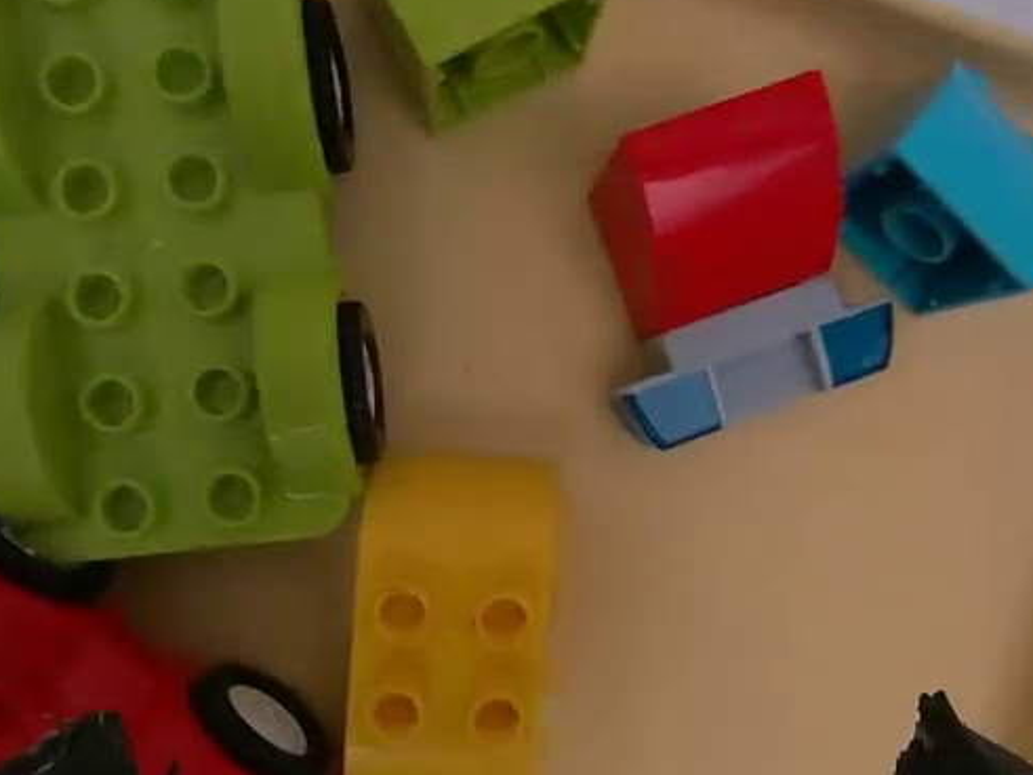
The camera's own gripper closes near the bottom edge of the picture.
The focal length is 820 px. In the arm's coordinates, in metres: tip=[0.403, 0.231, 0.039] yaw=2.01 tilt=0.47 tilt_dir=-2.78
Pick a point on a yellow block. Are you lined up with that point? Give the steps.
Yellow block: pixel (451, 632)
Where the gripper would land: (504, 677)
Error right in the picture ≈ -0.009 m
Error up in the picture ≈ 0.007 m
Picture right, in the arm's axes = (cos(yaw), sin(yaw)) = (cos(2.01), sin(2.01)) = (-0.425, 0.905)
Picture up, in the arm's axes = (-sin(yaw), cos(yaw)) = (-0.905, -0.425)
Move = error right × picture right + error up × picture up = -0.009 × (-0.425, 0.905) + 0.007 × (-0.905, -0.425) = (-0.003, -0.011) m
Target = tip + move = (0.403, 0.231) + (-0.003, -0.011) = (0.400, 0.220) m
Distance to move = √((-0.003)² + (-0.011)²) = 0.011 m
Lined up (within 0.02 m)? 0.011 < 0.02, so yes
